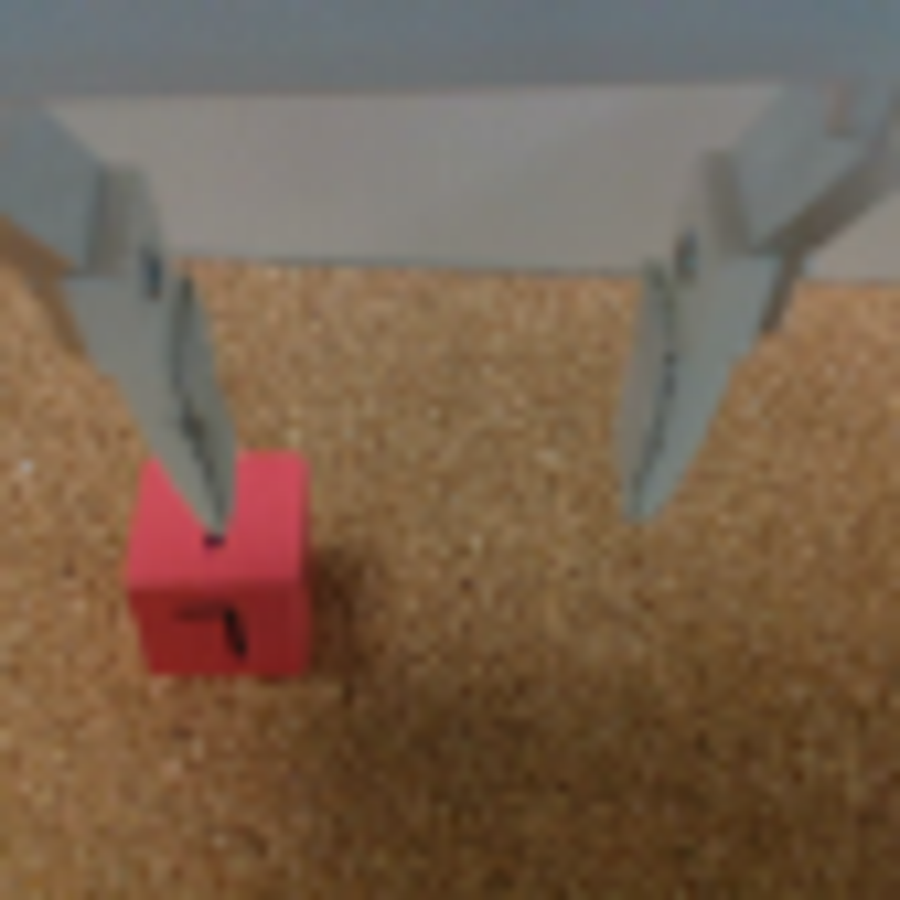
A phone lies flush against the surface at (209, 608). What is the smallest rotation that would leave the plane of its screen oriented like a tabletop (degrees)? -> 89
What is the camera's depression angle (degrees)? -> 49
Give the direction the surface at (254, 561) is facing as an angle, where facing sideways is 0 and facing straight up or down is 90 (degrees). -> 85
